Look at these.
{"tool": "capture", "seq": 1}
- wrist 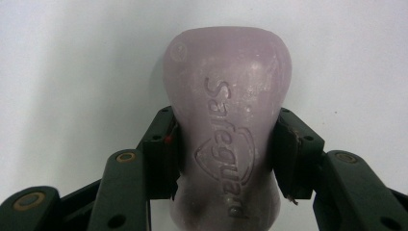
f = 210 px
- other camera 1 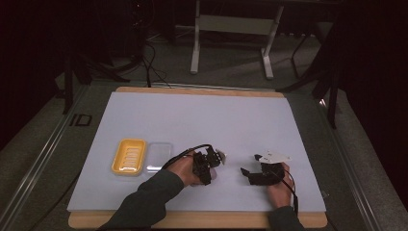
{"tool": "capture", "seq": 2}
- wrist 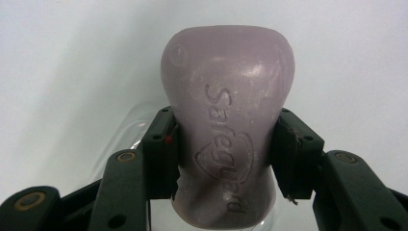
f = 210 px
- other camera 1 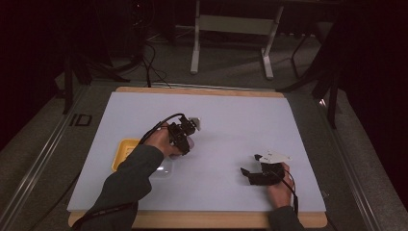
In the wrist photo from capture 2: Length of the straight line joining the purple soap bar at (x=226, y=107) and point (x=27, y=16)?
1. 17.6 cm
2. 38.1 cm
1
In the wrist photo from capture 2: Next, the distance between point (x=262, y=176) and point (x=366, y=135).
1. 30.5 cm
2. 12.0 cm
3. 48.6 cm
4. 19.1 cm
2
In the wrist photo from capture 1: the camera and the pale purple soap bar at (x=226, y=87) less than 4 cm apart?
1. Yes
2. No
2
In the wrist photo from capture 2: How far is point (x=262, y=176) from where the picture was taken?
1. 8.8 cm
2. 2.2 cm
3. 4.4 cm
1
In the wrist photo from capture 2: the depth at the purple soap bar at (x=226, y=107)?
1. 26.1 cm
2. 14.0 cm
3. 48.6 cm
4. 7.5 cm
4
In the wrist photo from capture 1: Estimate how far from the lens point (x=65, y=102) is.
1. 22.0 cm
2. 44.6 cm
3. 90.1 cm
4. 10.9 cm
4
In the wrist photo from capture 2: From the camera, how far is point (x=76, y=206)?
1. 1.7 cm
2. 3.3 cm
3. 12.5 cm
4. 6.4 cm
4
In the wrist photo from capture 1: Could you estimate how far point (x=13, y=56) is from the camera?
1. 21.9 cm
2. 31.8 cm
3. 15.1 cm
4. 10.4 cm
4
